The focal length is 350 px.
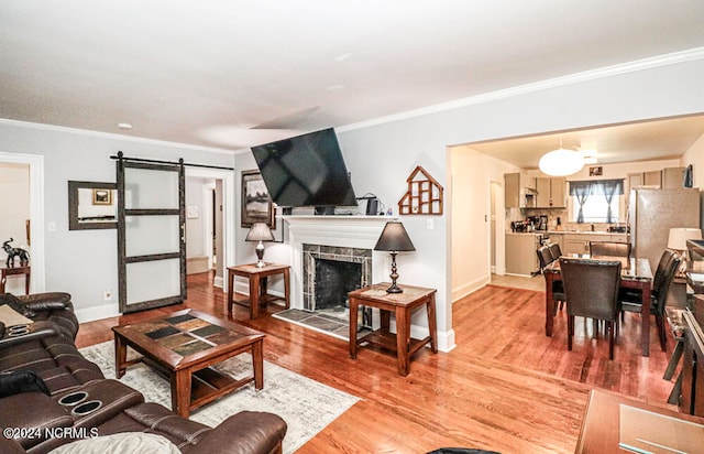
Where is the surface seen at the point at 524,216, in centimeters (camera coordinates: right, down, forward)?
(398, -24, 808)

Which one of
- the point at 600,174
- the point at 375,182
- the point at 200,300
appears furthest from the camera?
the point at 600,174

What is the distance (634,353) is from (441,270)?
76.1 inches

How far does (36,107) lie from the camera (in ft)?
10.9

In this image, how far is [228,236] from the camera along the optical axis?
575cm

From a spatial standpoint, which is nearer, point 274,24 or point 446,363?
point 274,24

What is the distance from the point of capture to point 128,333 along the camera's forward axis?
8.61ft

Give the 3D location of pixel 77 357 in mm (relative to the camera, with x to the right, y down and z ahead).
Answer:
(-1738, 826, 2213)

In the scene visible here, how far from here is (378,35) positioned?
2002 mm

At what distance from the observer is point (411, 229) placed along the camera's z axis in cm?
360

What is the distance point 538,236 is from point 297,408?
6299 mm

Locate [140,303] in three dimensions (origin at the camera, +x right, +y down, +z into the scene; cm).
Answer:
(-288, 104, 475)

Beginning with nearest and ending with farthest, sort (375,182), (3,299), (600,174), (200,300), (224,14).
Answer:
(224,14)
(3,299)
(375,182)
(200,300)
(600,174)

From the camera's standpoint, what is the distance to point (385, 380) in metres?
2.78

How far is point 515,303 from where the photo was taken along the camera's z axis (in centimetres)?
508

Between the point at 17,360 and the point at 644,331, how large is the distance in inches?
189

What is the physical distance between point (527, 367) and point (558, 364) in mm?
306

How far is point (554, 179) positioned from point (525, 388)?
258 inches

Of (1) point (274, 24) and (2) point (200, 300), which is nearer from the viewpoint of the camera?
(1) point (274, 24)

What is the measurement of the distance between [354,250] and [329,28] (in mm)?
2569

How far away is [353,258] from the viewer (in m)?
4.11

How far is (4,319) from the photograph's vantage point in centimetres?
246

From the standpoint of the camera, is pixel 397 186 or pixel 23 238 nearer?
pixel 397 186
